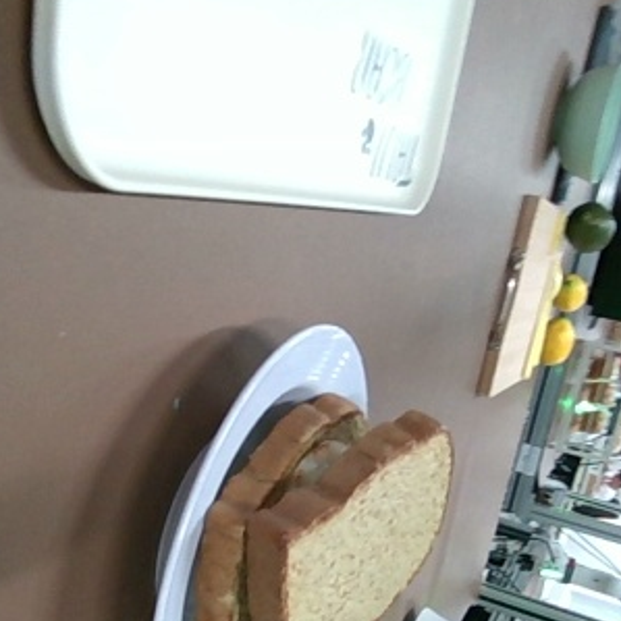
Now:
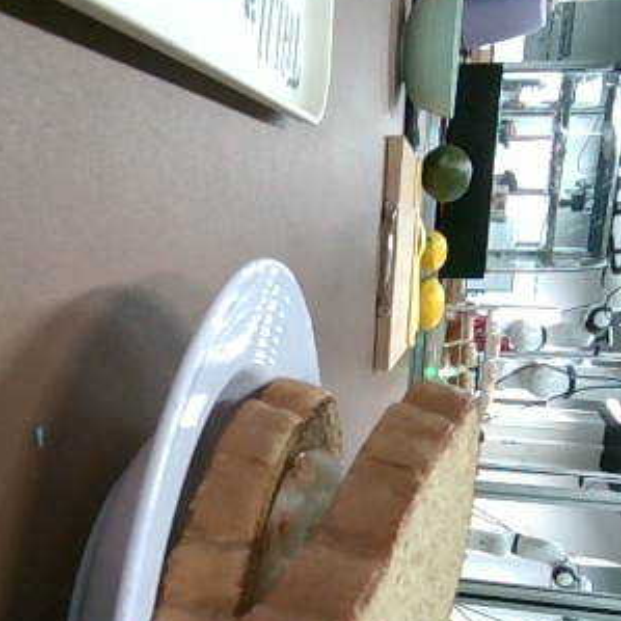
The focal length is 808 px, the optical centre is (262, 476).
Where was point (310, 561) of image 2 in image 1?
[300, 495]
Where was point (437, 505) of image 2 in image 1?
[397, 486]
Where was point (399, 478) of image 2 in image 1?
[367, 463]
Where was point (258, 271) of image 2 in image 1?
[320, 330]
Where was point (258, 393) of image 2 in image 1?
[312, 400]
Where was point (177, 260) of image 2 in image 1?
[281, 310]
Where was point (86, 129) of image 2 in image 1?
[232, 244]
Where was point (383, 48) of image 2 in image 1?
[530, 124]
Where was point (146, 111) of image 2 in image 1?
[273, 227]
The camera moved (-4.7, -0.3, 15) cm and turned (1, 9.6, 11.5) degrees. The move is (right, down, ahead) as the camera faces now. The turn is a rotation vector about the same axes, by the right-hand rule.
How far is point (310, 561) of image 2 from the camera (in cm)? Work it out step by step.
Same point in image 1: (300, 495)
Lens distortion: small
Corrected for the turn = (300, 495) rotated by (-1, -9.6, -11.5) degrees = (169, 515)
Shift in x = 169 - 310 = -141 px
Pixels from centre = 169 - 262 = -93 px
Depth = (focal length * move right - pixels from centre * move ahead) / shift = (808 * (-4.7) - (-93) * 15) / (-141) = (-3797.6 - (-1395)) / (-141) = -2402.6 / (-141) = 17.0 cm
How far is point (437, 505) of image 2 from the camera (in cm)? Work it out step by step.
Same point in image 1: (397, 486)
Lens distortion: small
Corrected for the turn = (397, 486) rotated by (-1, -9.6, -11.5) degrees = (262, 487)
Shift in x = 262 - 437 = -175 px
Pixels from centre = 262 - 262 = 0 px
Depth = (focal length * move right - pixels from centre * move ahead) / shift = (808 * (-4.7) - 0 * 15) / (-175) = (-3797.6 - 0) / (-175) = -3797.6 / (-175) = 21.7 cm
